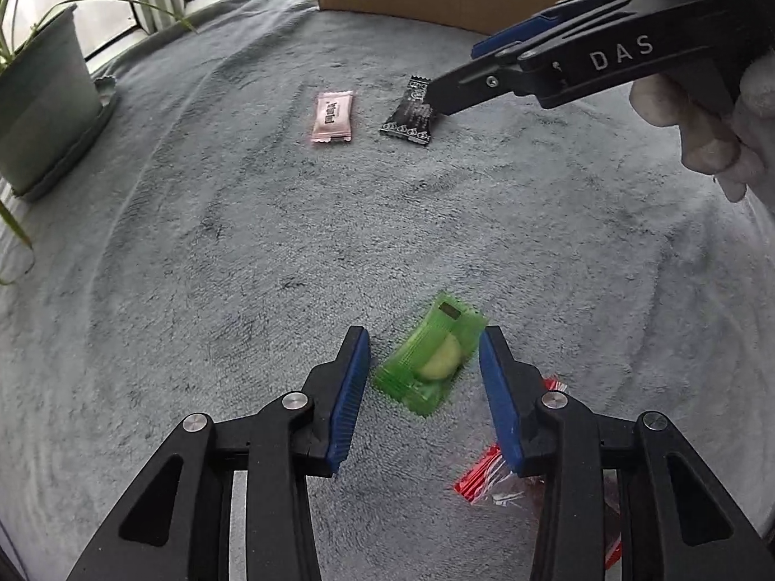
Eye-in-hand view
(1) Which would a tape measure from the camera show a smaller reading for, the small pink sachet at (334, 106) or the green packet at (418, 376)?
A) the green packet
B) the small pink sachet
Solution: A
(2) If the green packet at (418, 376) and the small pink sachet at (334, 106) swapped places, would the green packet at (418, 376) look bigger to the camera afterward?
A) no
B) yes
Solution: A
